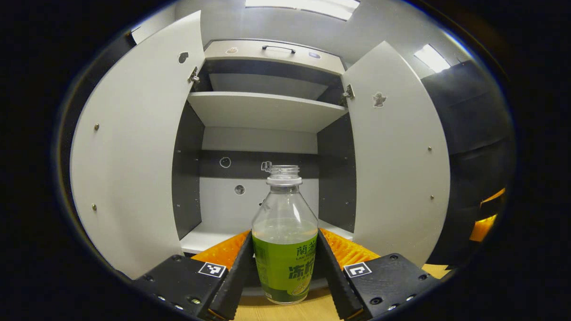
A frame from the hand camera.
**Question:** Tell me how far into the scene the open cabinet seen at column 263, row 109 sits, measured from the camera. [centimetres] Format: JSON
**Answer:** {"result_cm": 42.4}

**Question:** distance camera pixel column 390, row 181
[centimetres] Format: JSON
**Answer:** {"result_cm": 26.0}

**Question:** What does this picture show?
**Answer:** A gripper is holding a clear plastic bottle with a green label in front of an open cabinet with white doors.

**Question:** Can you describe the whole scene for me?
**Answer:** Through a round, wide-angle view, I see a clear, uncapped bottle with a green label between the gripper's jaws. Behind it is a cabinet with both white doors swung open, showing shelves and a dark-and-white interior. There are bright lights on the ceiling above.

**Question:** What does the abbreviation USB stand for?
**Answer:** Universal Serial Bus

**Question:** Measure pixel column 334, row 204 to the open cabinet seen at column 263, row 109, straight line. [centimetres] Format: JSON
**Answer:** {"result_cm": 41.8}

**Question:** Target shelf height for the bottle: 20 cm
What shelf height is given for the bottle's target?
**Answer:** The target shelf height is 20 cm.

